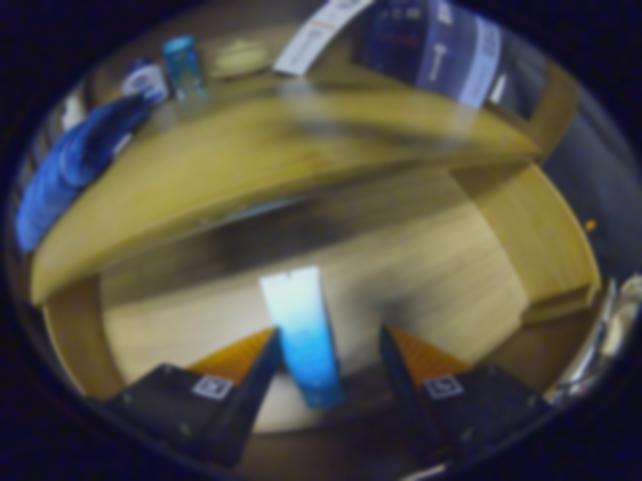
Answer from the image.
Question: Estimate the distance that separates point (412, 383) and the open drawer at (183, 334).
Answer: 18.7 cm.

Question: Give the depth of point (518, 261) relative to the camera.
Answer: 16.7 cm.

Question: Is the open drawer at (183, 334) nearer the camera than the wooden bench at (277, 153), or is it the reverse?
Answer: The wooden bench.

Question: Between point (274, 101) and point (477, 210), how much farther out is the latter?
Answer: 8.1 cm.

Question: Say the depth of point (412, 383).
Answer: 6.7 cm.

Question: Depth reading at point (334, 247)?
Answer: 19.1 cm.

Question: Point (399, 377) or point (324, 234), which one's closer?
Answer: Point (399, 377).

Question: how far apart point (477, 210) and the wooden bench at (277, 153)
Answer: 23.5 cm.

